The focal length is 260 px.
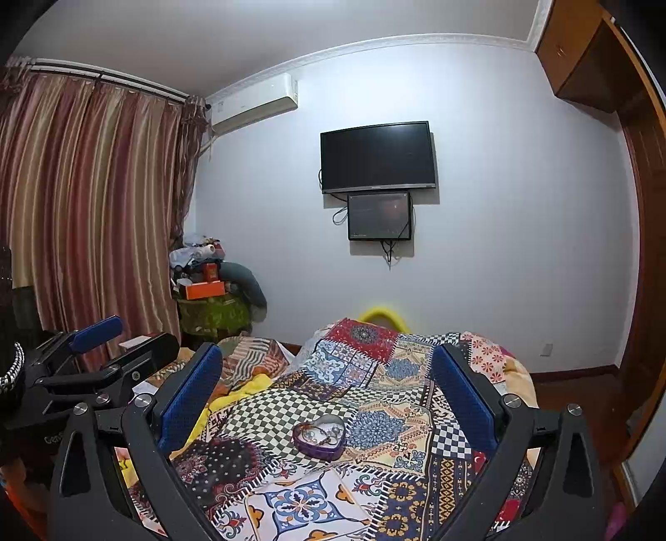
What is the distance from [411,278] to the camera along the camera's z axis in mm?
1550

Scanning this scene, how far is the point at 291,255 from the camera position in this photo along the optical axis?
6.096 ft

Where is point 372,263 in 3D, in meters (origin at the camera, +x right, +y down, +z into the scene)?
(0.308, -0.075, 1.636)

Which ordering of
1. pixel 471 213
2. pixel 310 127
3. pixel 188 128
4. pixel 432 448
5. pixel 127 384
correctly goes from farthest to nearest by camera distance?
pixel 188 128 → pixel 310 127 → pixel 471 213 → pixel 432 448 → pixel 127 384

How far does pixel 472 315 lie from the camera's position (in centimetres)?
141.9

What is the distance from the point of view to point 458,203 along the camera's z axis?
1.363 m

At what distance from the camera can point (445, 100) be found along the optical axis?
4.155ft

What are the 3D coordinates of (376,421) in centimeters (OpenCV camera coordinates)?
(10.8, 30.0, 46.1)

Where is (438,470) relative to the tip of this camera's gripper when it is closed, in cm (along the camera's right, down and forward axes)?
(19.1, 29.3, 18.0)

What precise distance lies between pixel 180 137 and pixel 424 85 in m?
2.094

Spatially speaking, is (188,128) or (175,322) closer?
(175,322)

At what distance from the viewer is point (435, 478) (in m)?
0.288

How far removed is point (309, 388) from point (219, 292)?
4.151ft

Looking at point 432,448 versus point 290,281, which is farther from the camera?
point 290,281

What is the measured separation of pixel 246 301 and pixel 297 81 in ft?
6.036

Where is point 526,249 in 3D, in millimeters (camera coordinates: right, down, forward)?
(1244, -156, 1216)

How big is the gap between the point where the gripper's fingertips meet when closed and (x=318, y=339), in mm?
798

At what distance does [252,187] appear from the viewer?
1917 millimetres

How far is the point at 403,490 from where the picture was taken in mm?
264

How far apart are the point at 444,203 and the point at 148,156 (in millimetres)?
2264

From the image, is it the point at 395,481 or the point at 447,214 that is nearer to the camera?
the point at 395,481

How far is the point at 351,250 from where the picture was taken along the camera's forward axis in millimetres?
1677

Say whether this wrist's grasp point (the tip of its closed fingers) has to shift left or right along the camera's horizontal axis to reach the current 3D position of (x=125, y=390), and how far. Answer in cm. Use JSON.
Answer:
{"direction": "left", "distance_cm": 10.0}

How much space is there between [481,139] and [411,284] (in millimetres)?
1064

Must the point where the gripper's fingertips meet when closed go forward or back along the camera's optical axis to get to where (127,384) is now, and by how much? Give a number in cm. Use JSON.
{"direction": "back", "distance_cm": 3.7}

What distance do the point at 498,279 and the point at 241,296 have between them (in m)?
1.802

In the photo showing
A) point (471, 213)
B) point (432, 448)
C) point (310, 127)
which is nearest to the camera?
point (432, 448)
